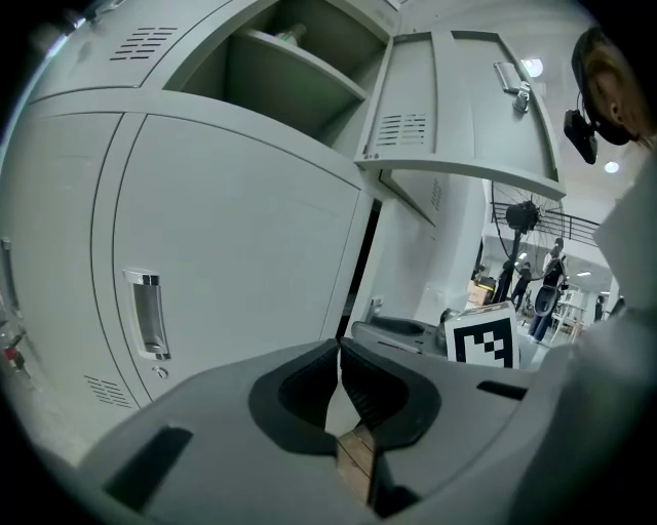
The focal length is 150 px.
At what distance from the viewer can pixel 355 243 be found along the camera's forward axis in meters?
0.218

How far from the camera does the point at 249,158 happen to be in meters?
0.121

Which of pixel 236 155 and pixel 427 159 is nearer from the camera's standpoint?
pixel 236 155

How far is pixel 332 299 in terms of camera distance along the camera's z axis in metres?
0.220

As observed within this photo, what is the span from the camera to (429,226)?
336 mm

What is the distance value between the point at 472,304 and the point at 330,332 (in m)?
4.086

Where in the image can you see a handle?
[150,314]

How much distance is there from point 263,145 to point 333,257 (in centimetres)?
15.1

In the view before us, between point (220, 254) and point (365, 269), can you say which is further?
point (365, 269)

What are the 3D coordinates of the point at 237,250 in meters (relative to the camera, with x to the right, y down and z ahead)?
(-0.094, -0.011, 0.138)

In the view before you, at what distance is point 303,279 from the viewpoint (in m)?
0.186

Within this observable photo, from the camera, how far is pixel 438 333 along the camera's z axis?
0.146 metres

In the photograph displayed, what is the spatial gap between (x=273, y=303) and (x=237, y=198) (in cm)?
11.9

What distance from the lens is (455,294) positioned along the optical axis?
0.429 m

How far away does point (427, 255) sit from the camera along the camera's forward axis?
0.356 m

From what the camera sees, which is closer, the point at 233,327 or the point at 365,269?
the point at 233,327

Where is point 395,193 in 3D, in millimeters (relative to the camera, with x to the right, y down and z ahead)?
(105, -117, 241)

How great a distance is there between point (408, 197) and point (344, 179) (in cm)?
13.8
